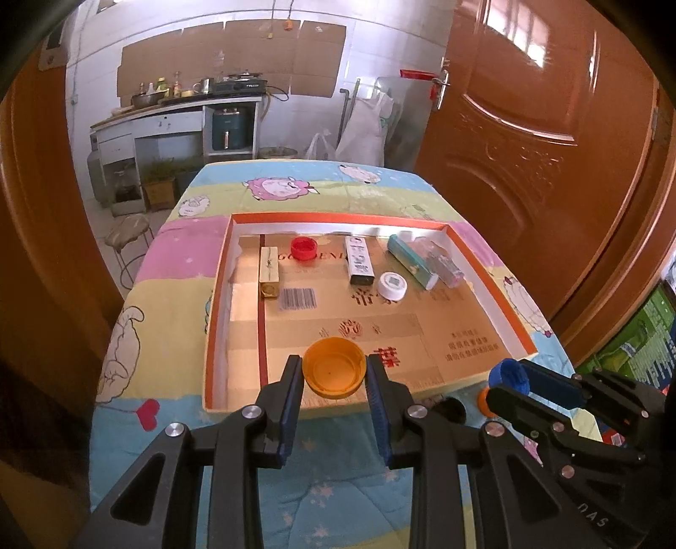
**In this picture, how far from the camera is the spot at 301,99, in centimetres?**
Approximately 151.1 cm.

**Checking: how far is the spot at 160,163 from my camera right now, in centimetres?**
About 139.7 cm from the camera.

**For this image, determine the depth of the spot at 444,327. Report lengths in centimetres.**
I'd estimate 25.1 cm.

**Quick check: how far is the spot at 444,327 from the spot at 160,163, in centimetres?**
I'd say 206.7 cm.

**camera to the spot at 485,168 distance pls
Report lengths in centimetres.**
I'd estimate 64.0 cm.

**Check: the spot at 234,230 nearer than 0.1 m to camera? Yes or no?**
No

